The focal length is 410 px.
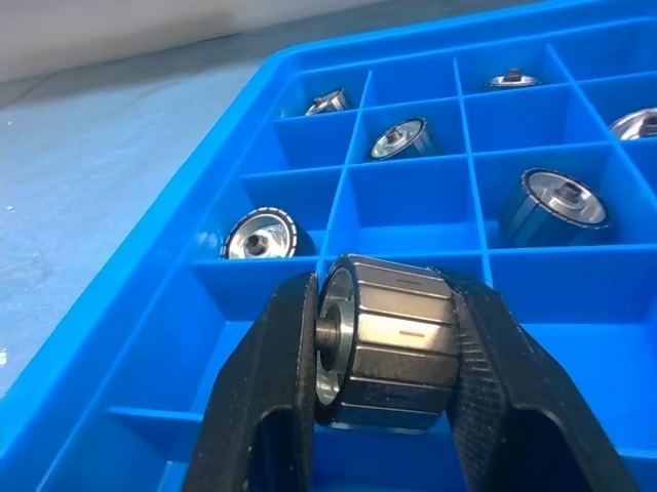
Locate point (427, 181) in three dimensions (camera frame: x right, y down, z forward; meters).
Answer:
(0.043, -0.028, 0.170)

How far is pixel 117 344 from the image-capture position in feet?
0.381

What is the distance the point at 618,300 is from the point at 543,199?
0.134ft

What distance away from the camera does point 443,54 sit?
0.773 ft

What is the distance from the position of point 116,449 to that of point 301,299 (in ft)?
0.252

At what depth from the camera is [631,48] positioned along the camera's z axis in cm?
20.7

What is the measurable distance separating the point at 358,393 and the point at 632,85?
0.645 feet

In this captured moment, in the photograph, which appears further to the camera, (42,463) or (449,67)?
(449,67)

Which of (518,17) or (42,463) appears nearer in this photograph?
(42,463)

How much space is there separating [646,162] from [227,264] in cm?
16.3

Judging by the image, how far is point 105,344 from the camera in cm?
11.3

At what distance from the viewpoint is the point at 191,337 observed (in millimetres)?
144

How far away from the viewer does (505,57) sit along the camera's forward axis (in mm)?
227

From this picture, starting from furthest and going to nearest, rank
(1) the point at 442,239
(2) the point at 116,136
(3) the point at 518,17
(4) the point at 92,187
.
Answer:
(2) the point at 116,136 → (4) the point at 92,187 → (3) the point at 518,17 → (1) the point at 442,239

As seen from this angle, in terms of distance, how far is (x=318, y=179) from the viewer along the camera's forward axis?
18.2 centimetres

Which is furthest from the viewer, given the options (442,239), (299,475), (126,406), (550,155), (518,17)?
(518,17)

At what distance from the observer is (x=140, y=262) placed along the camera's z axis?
0.129 metres

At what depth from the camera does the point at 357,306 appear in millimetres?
73

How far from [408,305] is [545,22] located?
224 mm

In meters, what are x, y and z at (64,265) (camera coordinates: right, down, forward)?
(-0.163, 0.012, 0.244)

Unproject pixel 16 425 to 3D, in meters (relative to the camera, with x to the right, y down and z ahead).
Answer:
(-0.073, 0.042, 0.091)

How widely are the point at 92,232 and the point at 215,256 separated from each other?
0.152 metres

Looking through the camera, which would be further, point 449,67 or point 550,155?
point 449,67
